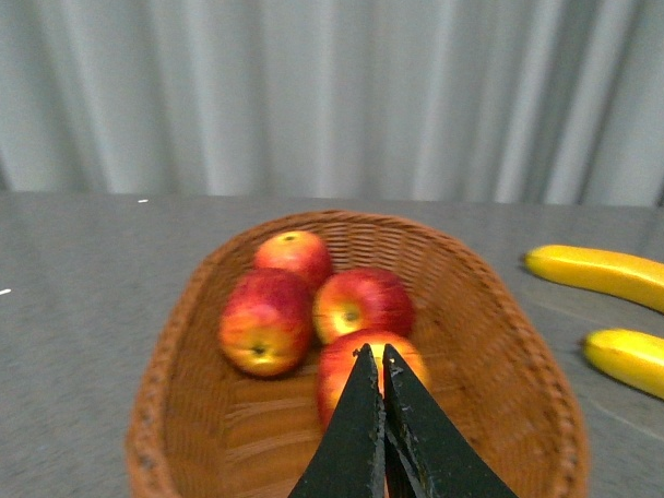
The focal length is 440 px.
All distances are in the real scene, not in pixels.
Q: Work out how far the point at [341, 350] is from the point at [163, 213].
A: ~42.2 cm.
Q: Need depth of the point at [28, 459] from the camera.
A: ~26.7 cm.
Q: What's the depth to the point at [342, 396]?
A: ~7.9 cm.
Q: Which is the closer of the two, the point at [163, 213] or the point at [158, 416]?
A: The point at [158, 416].
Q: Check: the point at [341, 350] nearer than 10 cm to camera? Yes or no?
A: No.
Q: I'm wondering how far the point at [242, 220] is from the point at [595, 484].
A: ~45.6 cm.
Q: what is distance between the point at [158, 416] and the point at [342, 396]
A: ~17.9 cm.
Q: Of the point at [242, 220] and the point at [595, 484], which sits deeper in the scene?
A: The point at [242, 220].
